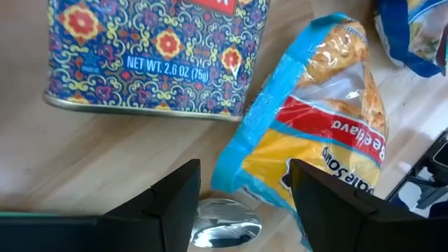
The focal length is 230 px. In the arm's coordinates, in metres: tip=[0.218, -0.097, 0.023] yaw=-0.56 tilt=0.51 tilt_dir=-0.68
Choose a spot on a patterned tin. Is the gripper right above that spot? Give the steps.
Patterned tin: at (151, 56)
Going straight down, the gripper lands at: (247, 167)
Offset right in the image ≈ -0.039 m
Offset up in the image ≈ 0.055 m
Image right, in the arm's axes = (cos(yaw), sin(yaw)) = (cos(-0.56), sin(-0.56)) = (0.847, -0.531)
Image up, in the arm's axes = (-sin(yaw), cos(yaw)) = (0.531, 0.847)
Move = offset right × image right + offset up × image up = -0.039 × (0.847, -0.531) + 0.055 × (0.531, 0.847) = (-0.004, 0.067) m
New position = tip + move = (0.218, -0.097) + (-0.004, 0.067) = (0.214, -0.030) m
Distance to move = √((-0.004)² + 0.067²) = 0.067 m
Lined up (within 0.02 m)? 0.067 ≥ 0.02, so no
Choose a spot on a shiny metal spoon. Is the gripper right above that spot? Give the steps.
Shiny metal spoon: at (227, 222)
Going straight down, the gripper lands at: (247, 167)
Offset right in the image ≈ -0.001 m
Offset up in the image ≈ -0.050 m
Image right, in the arm's axes = (cos(yaw), sin(yaw)) = (cos(-0.56), sin(-0.56)) = (0.847, -0.531)
Image up, in the arm's axes = (-sin(yaw), cos(yaw)) = (0.531, 0.847)
Move = offset right × image right + offset up × image up = -0.001 × (0.847, -0.531) + (-0.050) × (0.531, 0.847) = (-0.027, -0.042) m
New position = tip + move = (0.218, -0.097) + (-0.027, -0.042) = (0.191, -0.139) m
Distance to move = √((-0.027)² + (-0.042)²) = 0.050 m
Lined up (within 0.02 m)? 0.050 ≥ 0.02, so no
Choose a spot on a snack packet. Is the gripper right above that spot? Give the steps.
Snack packet: at (339, 115)
Going straight down, the gripper lands at: (247, 167)
Offset right in the image ≈ 0.050 m
Offset up in the image ≈ 0.020 m
Image right, in the arm's axes = (cos(yaw), sin(yaw)) = (cos(-0.56), sin(-0.56)) = (0.847, -0.531)
Image up, in the arm's axes = (-sin(yaw), cos(yaw)) = (0.531, 0.847)
Move = offset right × image right + offset up × image up = 0.050 × (0.847, -0.531) + 0.020 × (0.531, 0.847) = (0.053, -0.010) m
New position = tip + move = (0.218, -0.097) + (0.053, -0.010) = (0.271, -0.107) m
Distance to move = √(0.053² + (-0.010)²) = 0.054 m
Lined up (within 0.02 m)? 0.054 ≥ 0.02, so no
